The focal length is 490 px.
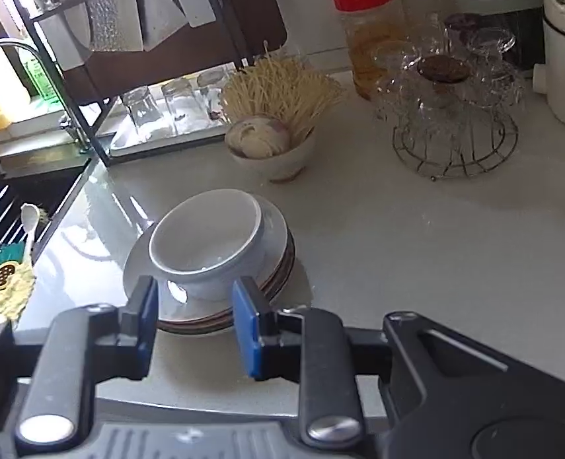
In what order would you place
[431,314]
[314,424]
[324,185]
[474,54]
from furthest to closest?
[324,185]
[474,54]
[431,314]
[314,424]

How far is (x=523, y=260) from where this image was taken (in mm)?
446

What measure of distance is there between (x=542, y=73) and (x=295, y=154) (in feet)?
1.17

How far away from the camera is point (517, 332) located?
396 mm

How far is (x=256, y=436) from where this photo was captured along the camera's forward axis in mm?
59

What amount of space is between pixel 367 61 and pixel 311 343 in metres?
0.67

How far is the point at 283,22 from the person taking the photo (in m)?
0.69

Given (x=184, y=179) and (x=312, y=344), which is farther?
(x=184, y=179)

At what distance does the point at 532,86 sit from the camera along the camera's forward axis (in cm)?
58.6

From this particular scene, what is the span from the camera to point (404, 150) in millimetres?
607

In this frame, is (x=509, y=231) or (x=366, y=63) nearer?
(x=509, y=231)

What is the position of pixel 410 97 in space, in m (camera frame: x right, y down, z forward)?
(0.148, -0.144, 0.528)

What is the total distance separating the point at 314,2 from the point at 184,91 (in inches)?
9.98

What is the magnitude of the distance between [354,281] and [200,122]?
41.0cm

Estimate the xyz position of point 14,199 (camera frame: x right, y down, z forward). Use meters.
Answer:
(-0.548, -0.052, 0.898)

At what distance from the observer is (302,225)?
22.39 inches

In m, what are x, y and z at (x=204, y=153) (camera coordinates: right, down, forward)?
(-0.118, -0.116, 0.735)

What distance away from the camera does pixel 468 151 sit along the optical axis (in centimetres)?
57.2

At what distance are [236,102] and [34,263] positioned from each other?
374mm

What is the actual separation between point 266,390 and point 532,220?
1.048 feet

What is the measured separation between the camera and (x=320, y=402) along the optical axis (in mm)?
68

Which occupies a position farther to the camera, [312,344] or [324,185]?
[324,185]

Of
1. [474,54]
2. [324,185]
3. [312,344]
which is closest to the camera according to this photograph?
[312,344]
